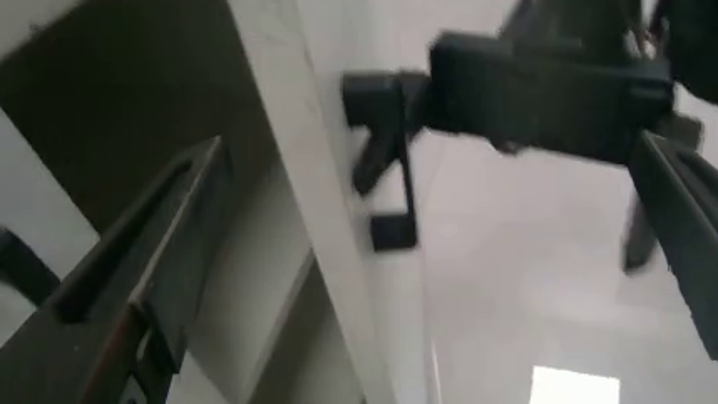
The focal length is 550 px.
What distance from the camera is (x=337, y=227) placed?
0.197 metres

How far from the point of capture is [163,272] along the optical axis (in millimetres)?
91

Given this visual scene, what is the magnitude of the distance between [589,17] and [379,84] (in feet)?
0.300

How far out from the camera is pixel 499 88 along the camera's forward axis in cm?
23.3

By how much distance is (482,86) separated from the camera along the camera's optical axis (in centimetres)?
23.5

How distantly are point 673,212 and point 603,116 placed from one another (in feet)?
0.433

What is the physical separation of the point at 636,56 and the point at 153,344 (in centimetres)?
21.4

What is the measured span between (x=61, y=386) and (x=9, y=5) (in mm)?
195

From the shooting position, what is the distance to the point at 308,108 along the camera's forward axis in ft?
0.539

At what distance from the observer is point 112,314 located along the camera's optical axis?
80mm

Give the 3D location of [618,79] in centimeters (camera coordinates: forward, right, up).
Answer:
(21.1, 10.4, 4.9)

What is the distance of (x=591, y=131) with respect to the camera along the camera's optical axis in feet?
0.750

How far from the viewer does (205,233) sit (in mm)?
109

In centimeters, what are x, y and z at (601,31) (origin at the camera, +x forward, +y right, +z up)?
(21.3, 9.8, 6.9)

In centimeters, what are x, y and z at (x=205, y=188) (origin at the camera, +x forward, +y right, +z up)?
(10.9, -3.0, 0.3)

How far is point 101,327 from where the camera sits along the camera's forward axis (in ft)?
0.255

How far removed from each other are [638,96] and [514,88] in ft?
0.163
